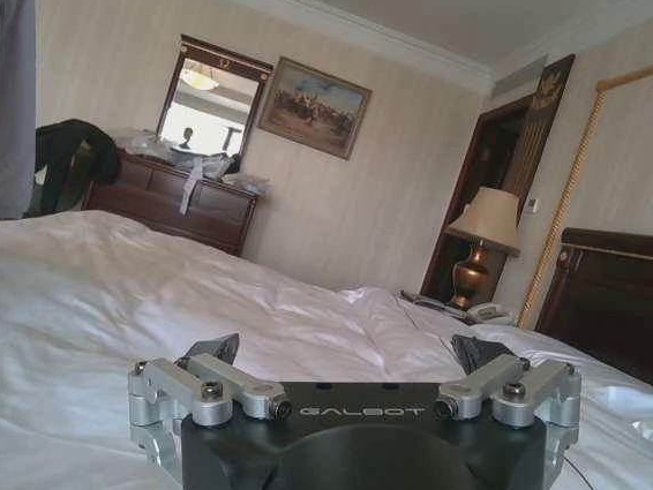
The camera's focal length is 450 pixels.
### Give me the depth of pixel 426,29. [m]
3.57 meters

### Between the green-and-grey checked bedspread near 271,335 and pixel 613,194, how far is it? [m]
green-and-grey checked bedspread not visible

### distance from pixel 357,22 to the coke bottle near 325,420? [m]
no coke bottle visible

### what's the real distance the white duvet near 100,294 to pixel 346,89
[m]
3.29 meters

